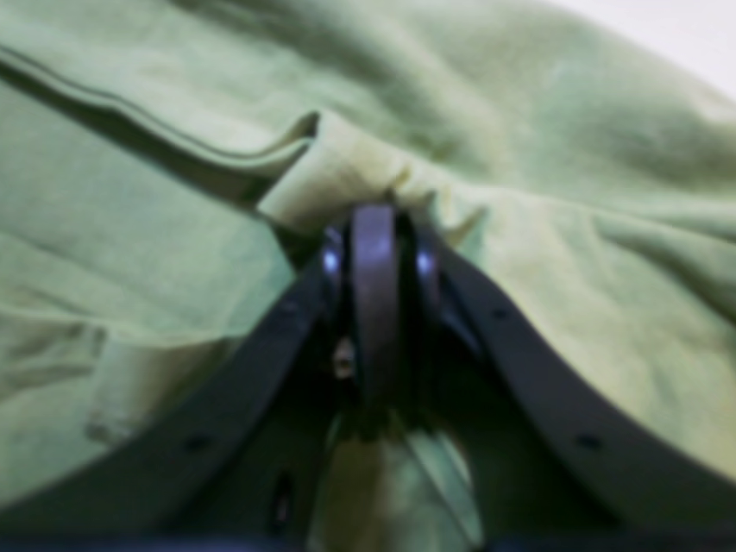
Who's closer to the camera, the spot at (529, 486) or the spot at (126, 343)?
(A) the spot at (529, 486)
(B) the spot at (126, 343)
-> (A)
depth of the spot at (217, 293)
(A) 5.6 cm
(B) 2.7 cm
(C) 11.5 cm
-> (C)
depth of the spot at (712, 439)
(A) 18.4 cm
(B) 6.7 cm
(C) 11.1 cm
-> (C)
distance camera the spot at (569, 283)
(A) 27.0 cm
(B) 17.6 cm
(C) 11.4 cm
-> (C)
